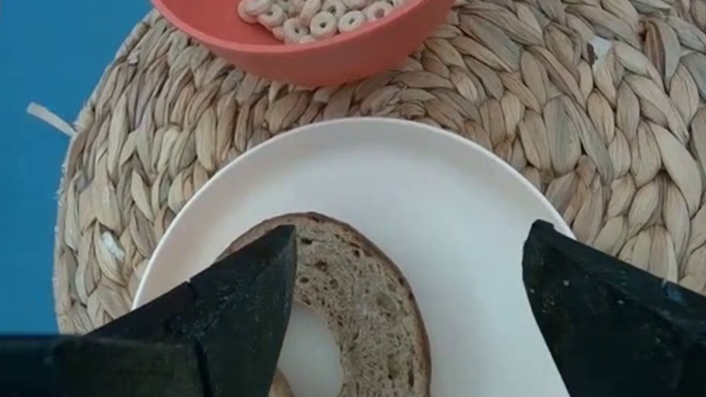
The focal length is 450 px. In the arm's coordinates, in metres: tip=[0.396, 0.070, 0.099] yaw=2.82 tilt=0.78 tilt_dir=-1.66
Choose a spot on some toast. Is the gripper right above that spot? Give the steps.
Toast: at (353, 288)
Where the gripper would land: (433, 284)
Offset right in the image ≈ -0.030 m
Offset up in the image ≈ -0.003 m
Image right, in the arm's axes = (cos(yaw), sin(yaw)) = (cos(2.82), sin(2.82)) = (-0.949, 0.316)
Image up, in the arm's axes = (-sin(yaw), cos(yaw)) = (-0.316, -0.949)
Move = offset right × image right + offset up × image up = -0.030 × (-0.949, 0.316) + (-0.003) × (-0.316, -0.949) = (0.029, -0.007) m
Target = tip + move = (0.396, 0.070) + (0.029, -0.007) = (0.425, 0.063) m
Length of the move = √(0.029² + (-0.007)²) = 0.030 m
Lined up (within 0.02 m)? 0.030 ≥ 0.02, so no
